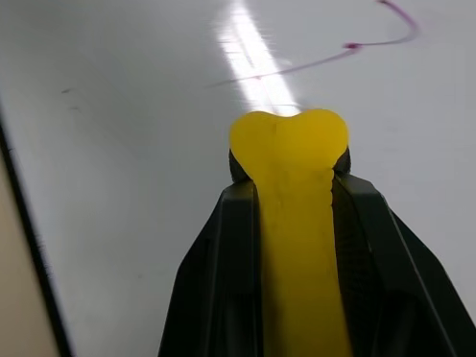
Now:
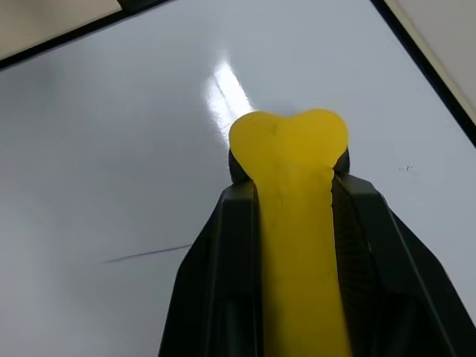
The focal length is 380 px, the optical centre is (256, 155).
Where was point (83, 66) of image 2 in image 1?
out of view
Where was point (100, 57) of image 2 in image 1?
out of view
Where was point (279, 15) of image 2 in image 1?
out of view
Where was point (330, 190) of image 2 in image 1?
on the gripper
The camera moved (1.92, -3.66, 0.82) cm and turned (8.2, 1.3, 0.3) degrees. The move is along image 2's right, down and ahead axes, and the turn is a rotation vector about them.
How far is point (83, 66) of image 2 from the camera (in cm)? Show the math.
Same point in image 1: out of view, so can't triangulate
Estimated depth: about 14.4 cm
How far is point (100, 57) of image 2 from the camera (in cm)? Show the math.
Same point in image 1: out of view, so can't triangulate
Estimated depth: about 14.5 cm
